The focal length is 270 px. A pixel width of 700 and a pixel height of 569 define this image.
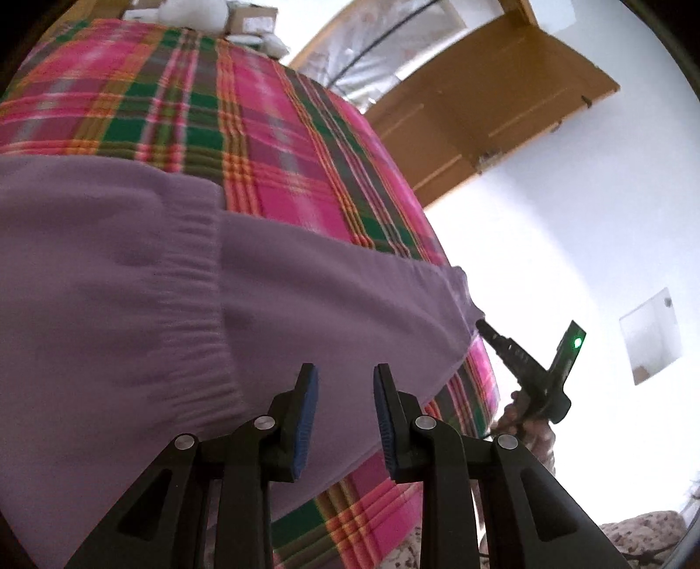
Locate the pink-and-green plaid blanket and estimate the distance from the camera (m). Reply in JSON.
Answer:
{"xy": [270, 145], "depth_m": 0.253}

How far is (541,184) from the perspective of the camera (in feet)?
3.687

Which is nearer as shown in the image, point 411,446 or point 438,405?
point 411,446

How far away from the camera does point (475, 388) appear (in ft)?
1.088

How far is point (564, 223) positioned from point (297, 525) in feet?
5.417

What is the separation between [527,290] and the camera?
128.7cm

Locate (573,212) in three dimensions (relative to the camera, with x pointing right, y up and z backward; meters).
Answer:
(1.235, 0.485, -1.039)

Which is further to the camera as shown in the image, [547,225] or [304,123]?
[547,225]

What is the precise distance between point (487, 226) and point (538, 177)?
0.457 meters

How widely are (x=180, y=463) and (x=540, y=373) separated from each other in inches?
14.04

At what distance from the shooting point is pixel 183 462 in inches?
2.17

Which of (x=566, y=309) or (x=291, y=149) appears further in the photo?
(x=566, y=309)

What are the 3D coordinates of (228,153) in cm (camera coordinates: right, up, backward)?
(-11.1, 13.5, -20.4)

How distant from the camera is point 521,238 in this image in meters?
1.264

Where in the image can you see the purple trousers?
(145,306)

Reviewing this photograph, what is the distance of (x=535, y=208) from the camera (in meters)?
1.179

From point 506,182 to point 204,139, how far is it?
158.4cm

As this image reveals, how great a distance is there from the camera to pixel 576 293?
1.088 metres

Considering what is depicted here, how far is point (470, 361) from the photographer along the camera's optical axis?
1.149 feet
